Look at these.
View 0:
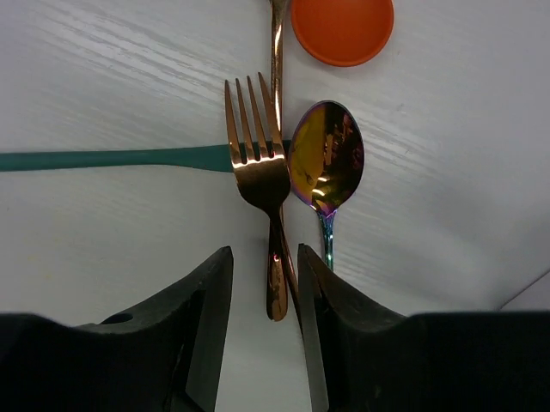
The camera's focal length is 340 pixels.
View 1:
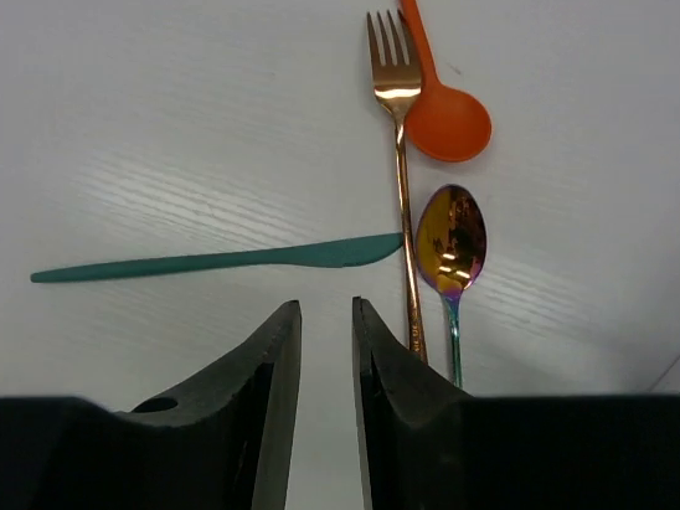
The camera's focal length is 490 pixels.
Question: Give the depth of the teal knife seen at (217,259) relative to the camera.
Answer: Depth: 245 mm.

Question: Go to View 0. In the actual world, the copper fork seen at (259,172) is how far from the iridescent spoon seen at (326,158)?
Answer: They're about 30 mm apart.

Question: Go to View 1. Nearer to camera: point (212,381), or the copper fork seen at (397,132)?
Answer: It looks like point (212,381) is nearer.

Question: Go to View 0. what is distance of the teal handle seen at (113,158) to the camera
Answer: Around 160 mm.

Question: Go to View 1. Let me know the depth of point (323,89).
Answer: Its depth is about 250 mm.

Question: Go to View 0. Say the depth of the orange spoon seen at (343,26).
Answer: Its depth is about 138 mm.

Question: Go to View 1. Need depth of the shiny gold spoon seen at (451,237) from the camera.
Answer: Approximately 227 mm.

